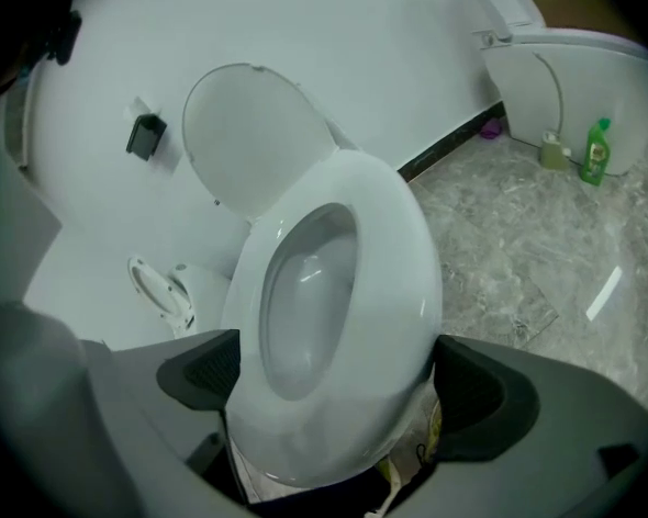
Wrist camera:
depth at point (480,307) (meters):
0.32
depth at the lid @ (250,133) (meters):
0.33
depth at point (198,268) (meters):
0.69
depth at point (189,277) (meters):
0.62
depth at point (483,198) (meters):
0.42
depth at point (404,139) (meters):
0.60
